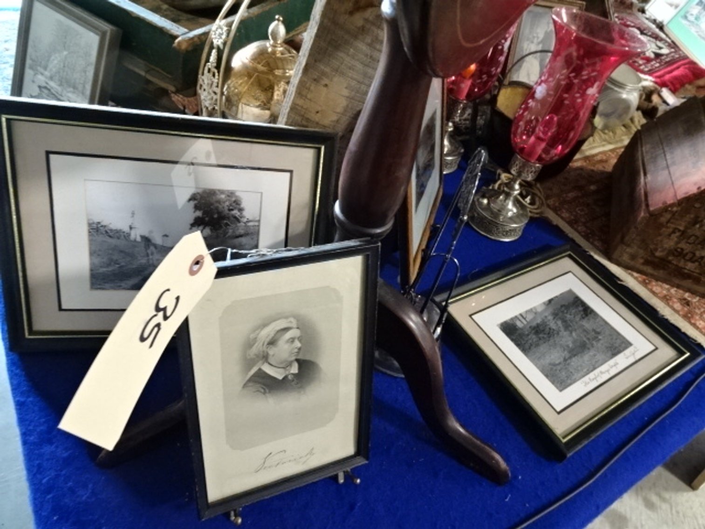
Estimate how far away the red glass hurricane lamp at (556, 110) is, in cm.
79.5
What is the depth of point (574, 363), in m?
0.729
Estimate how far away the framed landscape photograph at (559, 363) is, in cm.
73.8
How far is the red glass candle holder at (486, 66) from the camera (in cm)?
88.0
